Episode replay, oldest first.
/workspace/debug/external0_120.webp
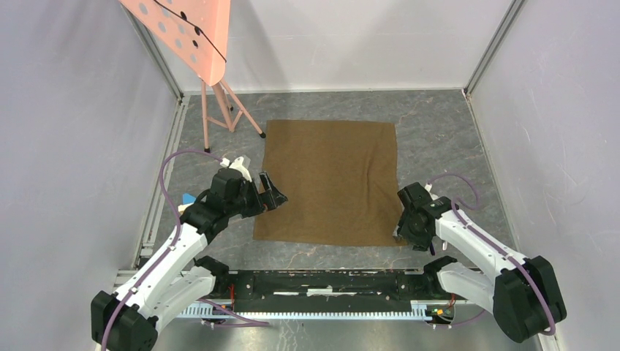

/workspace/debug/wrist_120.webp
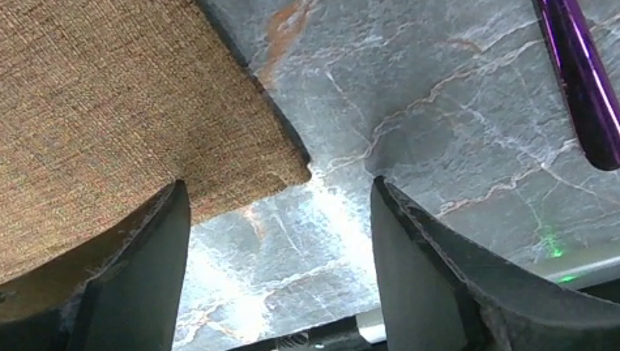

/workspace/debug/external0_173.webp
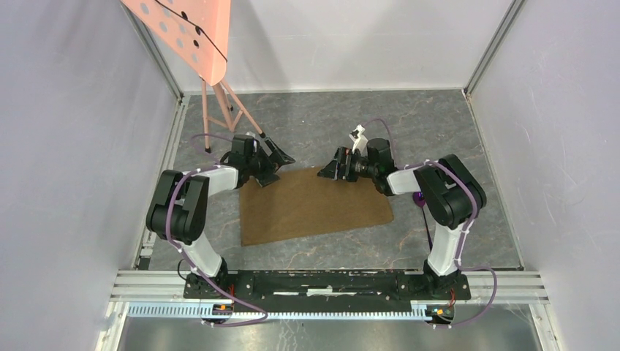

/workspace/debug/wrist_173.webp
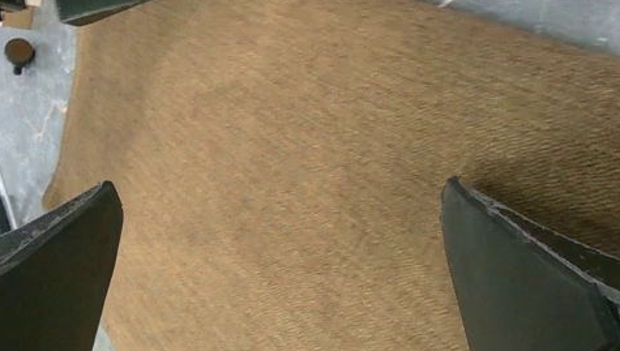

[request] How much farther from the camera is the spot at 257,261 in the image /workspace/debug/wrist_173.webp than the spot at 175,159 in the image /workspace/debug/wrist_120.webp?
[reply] 0.081 meters
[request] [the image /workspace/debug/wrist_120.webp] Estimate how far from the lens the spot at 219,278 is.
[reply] 0.185 meters
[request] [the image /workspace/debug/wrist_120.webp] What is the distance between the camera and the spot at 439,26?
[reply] 0.124 meters
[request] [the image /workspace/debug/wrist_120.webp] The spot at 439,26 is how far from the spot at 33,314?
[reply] 0.098 meters
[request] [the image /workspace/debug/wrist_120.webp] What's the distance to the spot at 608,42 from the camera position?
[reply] 0.127 meters
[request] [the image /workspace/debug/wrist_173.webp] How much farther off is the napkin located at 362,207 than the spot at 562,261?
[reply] 0.095 meters
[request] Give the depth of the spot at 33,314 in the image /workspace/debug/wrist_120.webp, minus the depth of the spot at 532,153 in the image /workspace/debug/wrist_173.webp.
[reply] -0.080 meters
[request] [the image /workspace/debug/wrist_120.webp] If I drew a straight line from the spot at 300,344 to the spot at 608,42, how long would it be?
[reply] 0.143 meters
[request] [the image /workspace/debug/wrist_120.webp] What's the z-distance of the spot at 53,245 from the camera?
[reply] 0.174 meters
